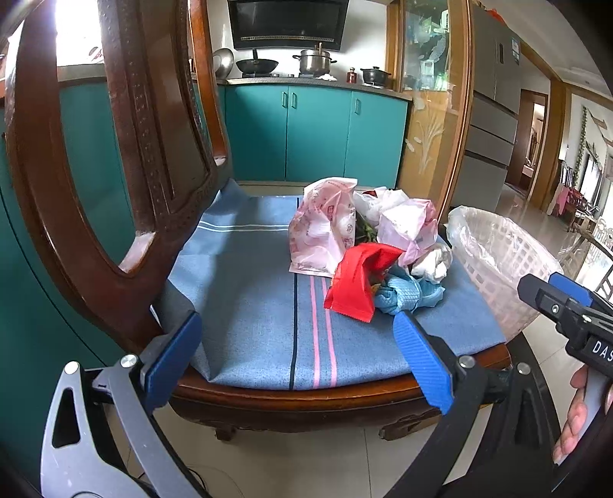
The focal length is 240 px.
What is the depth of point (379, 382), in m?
0.177
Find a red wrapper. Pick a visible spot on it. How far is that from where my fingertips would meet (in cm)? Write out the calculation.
Where the fingertips would meet: at (296, 308), depth ≈ 13.1 cm
Red wrapper: at (354, 283), depth ≈ 21.6 cm
Forward = object depth - fingertip depth = 21.6 - 13.1 = 8.5 cm
Right of the fingertips ≈ 5.4 cm
Down from the fingertips ≈ -0.1 cm
Total distance = sqrt(forward^2 + right^2 + down^2) = sqrt(8.5^2 + 5.4^2 + (-0.1)^2) = 10.1 cm
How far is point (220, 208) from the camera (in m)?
0.423
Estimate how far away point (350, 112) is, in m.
1.356
